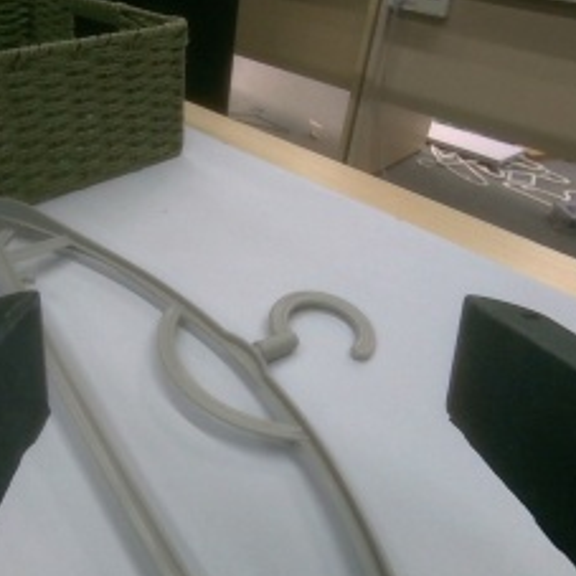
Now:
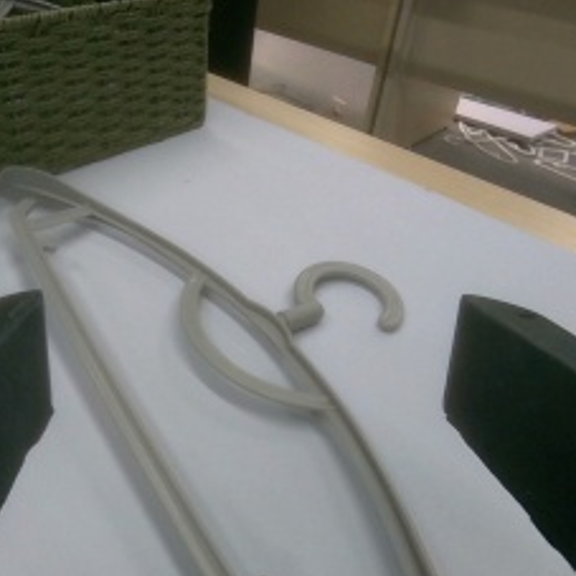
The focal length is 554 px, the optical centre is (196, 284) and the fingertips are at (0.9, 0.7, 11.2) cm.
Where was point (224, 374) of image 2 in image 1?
[200, 404]
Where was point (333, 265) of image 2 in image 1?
[308, 294]
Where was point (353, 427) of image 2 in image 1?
[327, 457]
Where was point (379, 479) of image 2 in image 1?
[351, 507]
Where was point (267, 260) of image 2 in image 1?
[242, 290]
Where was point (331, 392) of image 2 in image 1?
[305, 422]
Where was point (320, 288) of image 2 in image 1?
[295, 317]
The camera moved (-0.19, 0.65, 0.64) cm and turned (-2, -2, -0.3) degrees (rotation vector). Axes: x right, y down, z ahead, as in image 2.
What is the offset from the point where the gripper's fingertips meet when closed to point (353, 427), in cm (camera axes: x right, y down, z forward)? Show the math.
Same point in image 1: (327, 457)
Lens distortion: small
Without the rotation = (327, 457) rotated by (2, 2, 0.3) degrees = (345, 438)
Parallax in y = 438 - 427 = 11 px
Pixels from centre = 438 - 284 = 154 px
Depth = (focal length * move down - pixels from centre * move ahead) / parallax = (554 * 0.65 - 154 * 0.64) / 11 = (360.1 - 98.56) / 11 = 261.54 / 11 = 23.8 cm
Right of the camera = (x - centre x) * depth / focal length = (353 - 196) * 23.8 / 554 = 6.7 cm
Down from the camera = (y - centre y) * depth / focal length = (427 - 284) * 23.8 / 554 = 6.1 cm
From the fingertips = (right, down, depth) - fingertips = (6.7, 6.1, 23.8) - (0.9, 0.7, 11.2) = (5.8, 5.4, 12.6) cm
Between the fingers? no
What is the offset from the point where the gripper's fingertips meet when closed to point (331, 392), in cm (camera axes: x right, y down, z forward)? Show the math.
Same point in image 1: (305, 422)
Lens distortion: small, but the parallax is too slight for a reliable depth
Depth by eye ≈ 26.1 cm
Right of the camera = (x - centre x) * depth / focal length = (331 - 196) * 26.1 / 554 = 6.4 cm
Down from the camera = (y - centre y) * depth / focal length = (392 - 284) * 26.1 / 554 = 5.1 cm
From the fingertips = (right, down, depth) - fingertips = (6.4, 5.1, 26.1) - (0.9, 0.7, 11.2) = (5.5, 4.4, 14.9) cm
Between the fingers? no
